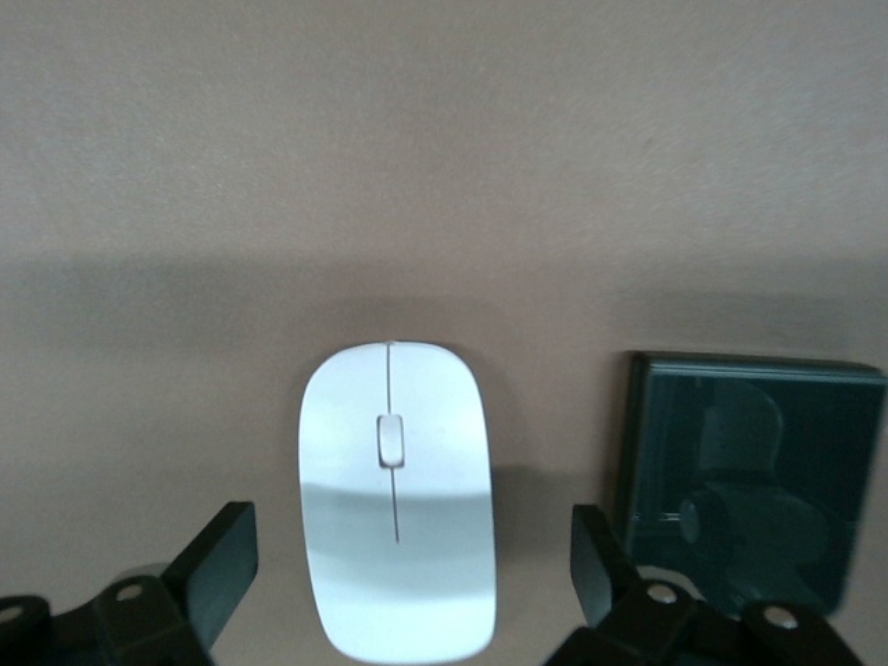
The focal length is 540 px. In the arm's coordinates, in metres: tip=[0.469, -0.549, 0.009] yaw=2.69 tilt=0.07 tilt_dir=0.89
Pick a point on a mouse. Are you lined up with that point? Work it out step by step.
Mouse: at (398, 497)
Where the gripper would land: (414, 542)
Error right in the image ≈ -0.003 m
Error up in the image ≈ 0.018 m
Image right, in the arm's axes = (cos(yaw), sin(yaw)) = (cos(2.69), sin(2.69)) = (-0.900, 0.436)
Image up, in the arm's axes = (-sin(yaw), cos(yaw)) = (-0.436, -0.900)
Move = error right × image right + error up × image up = -0.003 × (-0.900, 0.436) + 0.018 × (-0.436, -0.900) = (-0.005, -0.018) m
Goal = tip + move = (0.469, -0.549) + (-0.005, -0.018) = (0.464, -0.567) m
Length of the move = √((-0.005)² + (-0.018)²) = 0.019 m
Lined up (within 0.02 m)? 0.019 < 0.02, so yes
